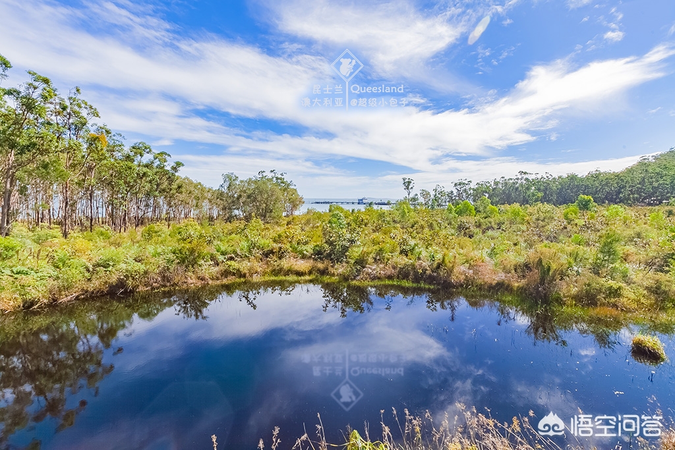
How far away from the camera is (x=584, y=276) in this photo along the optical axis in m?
9.59

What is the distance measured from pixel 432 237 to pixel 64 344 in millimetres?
14043

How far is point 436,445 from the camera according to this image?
4.24m

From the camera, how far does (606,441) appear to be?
430 centimetres

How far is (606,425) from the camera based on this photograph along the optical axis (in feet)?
15.0

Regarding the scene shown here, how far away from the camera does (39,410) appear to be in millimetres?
4875

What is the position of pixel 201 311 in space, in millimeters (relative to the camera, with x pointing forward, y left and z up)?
(9297, 4297, -2726)

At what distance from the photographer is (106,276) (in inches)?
398

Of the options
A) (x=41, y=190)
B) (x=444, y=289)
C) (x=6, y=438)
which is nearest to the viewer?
(x=6, y=438)

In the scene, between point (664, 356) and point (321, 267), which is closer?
point (664, 356)

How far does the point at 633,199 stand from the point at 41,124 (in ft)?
211

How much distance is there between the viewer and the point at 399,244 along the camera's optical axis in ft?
45.1

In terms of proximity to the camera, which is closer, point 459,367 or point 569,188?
point 459,367

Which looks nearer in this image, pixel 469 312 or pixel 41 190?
pixel 469 312

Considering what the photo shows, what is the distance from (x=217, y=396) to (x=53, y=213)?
34.4 meters

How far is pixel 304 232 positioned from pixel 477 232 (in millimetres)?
11542

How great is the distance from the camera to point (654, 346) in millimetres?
6457

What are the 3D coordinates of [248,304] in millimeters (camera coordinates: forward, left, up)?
(9977, 3026, -2680)

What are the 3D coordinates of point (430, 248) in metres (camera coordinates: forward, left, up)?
(13.43, -4.25, -1.05)

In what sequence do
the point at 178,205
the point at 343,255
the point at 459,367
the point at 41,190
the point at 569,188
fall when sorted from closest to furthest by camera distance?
the point at 459,367 → the point at 343,255 → the point at 41,190 → the point at 178,205 → the point at 569,188

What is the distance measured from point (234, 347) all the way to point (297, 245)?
25.4 ft

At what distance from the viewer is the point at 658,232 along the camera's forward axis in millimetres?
14164

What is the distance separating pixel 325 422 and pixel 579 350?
6.11 meters
